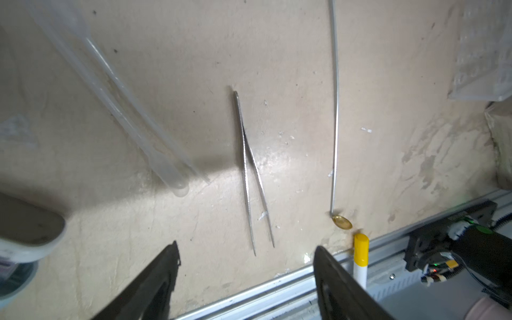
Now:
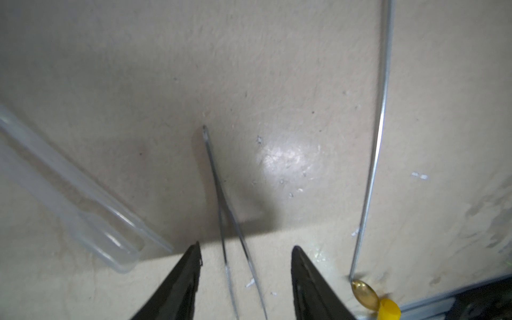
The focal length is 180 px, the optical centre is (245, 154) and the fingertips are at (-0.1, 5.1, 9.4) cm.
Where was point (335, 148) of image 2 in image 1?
[312, 109]
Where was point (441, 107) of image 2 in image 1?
[372, 82]
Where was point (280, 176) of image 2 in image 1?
[279, 128]
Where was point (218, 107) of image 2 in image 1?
[241, 81]
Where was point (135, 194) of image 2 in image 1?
[188, 140]
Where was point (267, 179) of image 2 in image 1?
[271, 131]
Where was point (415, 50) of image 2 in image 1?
[351, 47]
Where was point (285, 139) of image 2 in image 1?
[281, 102]
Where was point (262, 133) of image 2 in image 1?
[267, 98]
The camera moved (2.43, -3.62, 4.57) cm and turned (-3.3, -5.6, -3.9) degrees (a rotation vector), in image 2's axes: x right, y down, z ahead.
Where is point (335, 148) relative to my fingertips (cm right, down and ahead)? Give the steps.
In image 1: (312, 109)
Lens distortion: small, but non-square pixels can throw off triangulation
Depth by eye ≈ 9.5 cm
Right of the camera = (x − centre x) × depth / focal length = (335 − 245) × 9.5 / 180 = 4.8 cm
Down from the camera = (y − centre y) × depth / focal length = (148 − 154) × 9.5 / 180 = -0.3 cm
From the fingertips = (right, down, depth) − fingertips = (4.8, -0.3, 9.5) − (-0.1, 5.1, 9.4) = (4.9, -5.4, 0.1) cm
Would closing now pinch that exact spot? no
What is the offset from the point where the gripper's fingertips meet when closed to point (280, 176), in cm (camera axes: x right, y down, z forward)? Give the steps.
In image 1: (279, 128)
Lens distortion: small
Without the rotation = (279, 128) rotated by (3.3, 5.6, 3.9) degrees = (300, 120)
Disparity in y = 120 − 176 = -56 px
Pixels from centre = 120 − 154 = -34 px
Depth = (focal length × move down − pixels from centre × move ahead) / disparity = (180 × (-3.62) − (-34) × 4.57) / (-56) = (-651.6 − (-155.38)) / (-56) = -496.22 / (-56) = 8.9 cm
Right of the camera = (x − centre x) × depth / focal length = (280 − 245) × 8.9 / 180 = 1.7 cm
Down from the camera = (y − centre y) × depth / focal length = (176 − 154) × 8.9 / 180 = 1.1 cm
From the fingertips = (right, down, depth) − fingertips = (1.7, 1.1, 8.9) − (-0.1, 5.1, 9.4) = (1.8, -4.0, -0.5) cm
Would closing now pinch that exact spot? no
